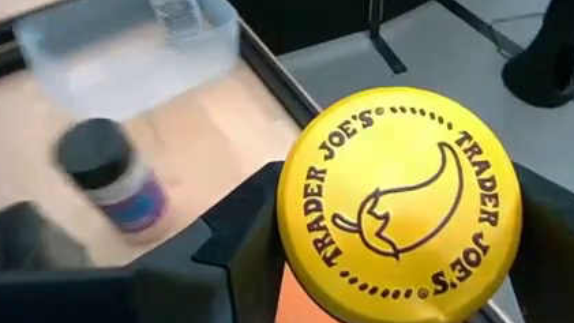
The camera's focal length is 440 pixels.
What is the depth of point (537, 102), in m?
1.54
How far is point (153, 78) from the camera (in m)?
0.42
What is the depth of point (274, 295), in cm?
8.5
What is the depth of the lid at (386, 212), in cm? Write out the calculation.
Physical size ≈ 4.5 cm
Edges: (277, 212), (520, 212)
Size in the image = 520 - 277 = 243 px
Distance = focal length × physical size / size in the image = 440 × 4.5 / 243 = 8.1 cm
